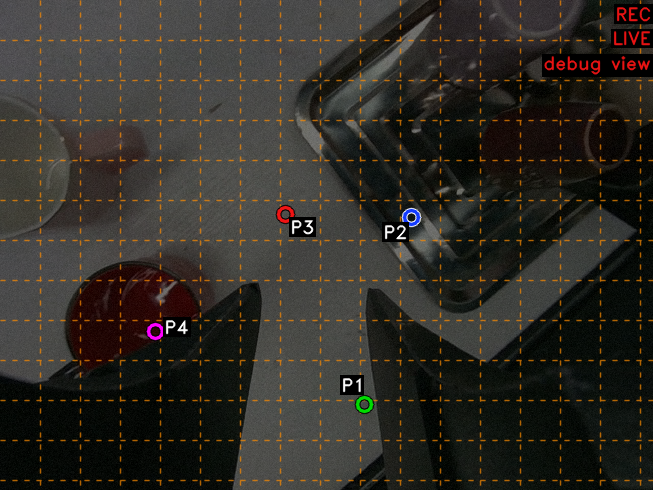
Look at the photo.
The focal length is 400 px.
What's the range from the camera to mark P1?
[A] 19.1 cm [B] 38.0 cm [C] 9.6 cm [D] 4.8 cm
B
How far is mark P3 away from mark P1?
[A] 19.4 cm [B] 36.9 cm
A
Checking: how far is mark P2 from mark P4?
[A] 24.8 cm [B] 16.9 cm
A
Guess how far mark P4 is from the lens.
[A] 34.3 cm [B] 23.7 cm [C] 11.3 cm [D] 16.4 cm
A
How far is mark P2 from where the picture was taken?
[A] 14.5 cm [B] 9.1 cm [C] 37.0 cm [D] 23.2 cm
C
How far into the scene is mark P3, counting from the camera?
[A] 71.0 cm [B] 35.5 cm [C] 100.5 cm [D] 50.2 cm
B
